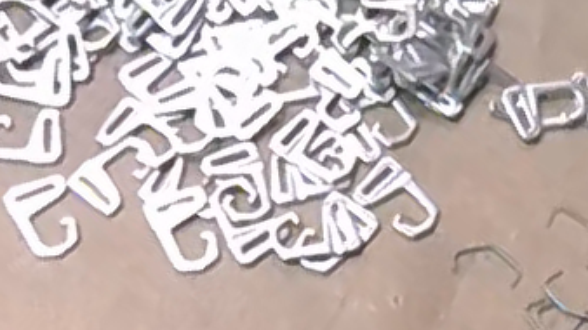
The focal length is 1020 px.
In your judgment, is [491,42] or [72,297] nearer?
[72,297]

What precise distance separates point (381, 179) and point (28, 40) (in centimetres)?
20.1

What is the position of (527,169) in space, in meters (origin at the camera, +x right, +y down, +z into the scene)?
(0.120, 0.002, 0.523)

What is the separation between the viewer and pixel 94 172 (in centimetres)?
51.9

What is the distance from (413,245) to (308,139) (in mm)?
78

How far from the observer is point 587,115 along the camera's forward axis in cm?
53.5

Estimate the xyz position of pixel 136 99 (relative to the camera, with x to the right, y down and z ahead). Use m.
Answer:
(-0.082, -0.034, 0.538)

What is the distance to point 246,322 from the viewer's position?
484mm

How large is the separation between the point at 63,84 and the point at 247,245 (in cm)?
13.4

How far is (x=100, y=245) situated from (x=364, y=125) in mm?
148

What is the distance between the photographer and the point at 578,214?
0.511 metres

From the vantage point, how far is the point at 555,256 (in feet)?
1.643

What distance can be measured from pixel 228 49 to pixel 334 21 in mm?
59

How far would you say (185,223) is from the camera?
1.660ft

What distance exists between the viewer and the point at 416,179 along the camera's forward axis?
1.701 feet

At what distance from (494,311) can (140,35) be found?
0.238m

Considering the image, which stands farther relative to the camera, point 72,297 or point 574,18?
point 574,18

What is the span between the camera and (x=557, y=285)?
49.3 cm

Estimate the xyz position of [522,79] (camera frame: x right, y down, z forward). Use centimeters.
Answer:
(12.2, -4.6, 54.4)

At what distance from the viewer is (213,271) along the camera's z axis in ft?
1.626
